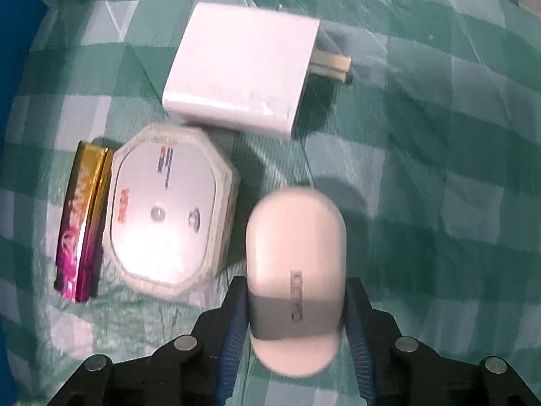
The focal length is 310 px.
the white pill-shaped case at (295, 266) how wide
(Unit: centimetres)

3

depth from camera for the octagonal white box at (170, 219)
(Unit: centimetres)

11

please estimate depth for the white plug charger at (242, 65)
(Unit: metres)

0.10

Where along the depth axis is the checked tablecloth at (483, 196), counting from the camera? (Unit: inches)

5

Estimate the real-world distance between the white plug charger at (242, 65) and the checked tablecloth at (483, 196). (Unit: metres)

0.12

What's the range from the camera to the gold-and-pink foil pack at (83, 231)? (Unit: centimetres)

12

